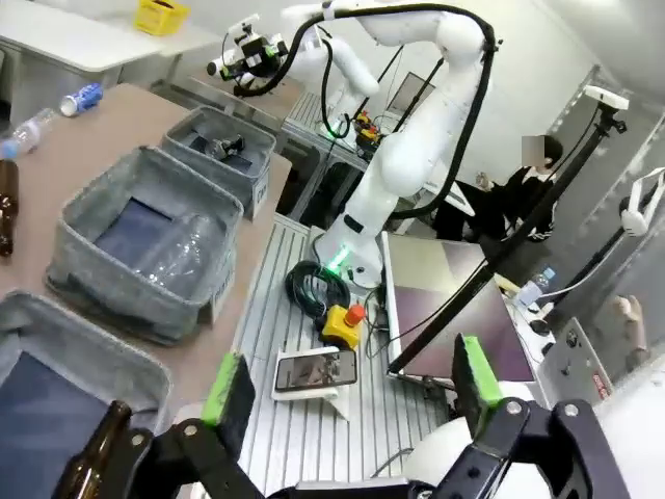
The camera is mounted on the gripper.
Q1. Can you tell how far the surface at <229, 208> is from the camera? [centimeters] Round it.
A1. Approximately 63 cm

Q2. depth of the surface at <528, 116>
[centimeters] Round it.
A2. Approximately 296 cm

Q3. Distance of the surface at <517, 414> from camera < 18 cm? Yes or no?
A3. Yes

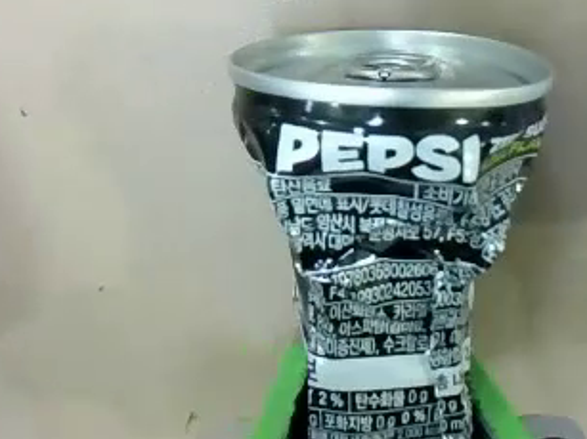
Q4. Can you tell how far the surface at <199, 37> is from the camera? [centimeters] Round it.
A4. Approximately 14 cm

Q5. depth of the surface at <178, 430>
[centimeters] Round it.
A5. Approximately 18 cm

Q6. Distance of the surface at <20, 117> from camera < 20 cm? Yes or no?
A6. Yes

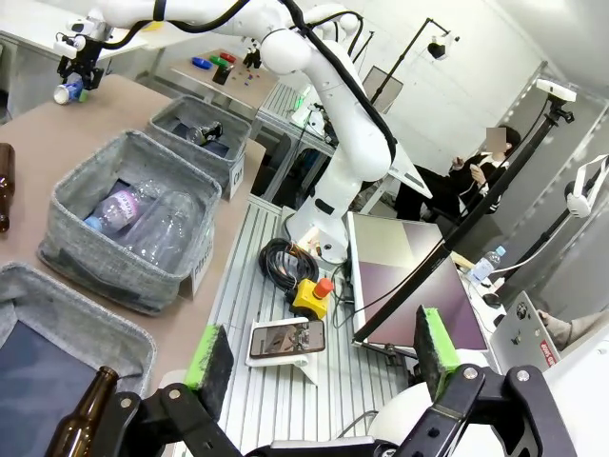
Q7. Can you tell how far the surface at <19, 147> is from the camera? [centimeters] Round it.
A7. Approximately 48 cm

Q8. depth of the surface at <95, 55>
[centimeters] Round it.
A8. Approximately 66 cm

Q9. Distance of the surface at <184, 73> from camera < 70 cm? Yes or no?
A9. No

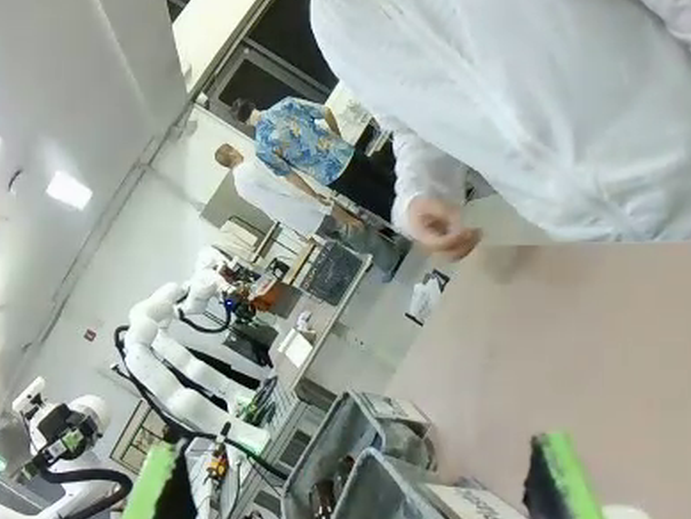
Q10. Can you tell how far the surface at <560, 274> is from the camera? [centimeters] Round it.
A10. Approximately 75 cm

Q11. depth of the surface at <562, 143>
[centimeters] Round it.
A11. Approximately 68 cm

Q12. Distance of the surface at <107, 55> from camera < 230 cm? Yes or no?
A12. No

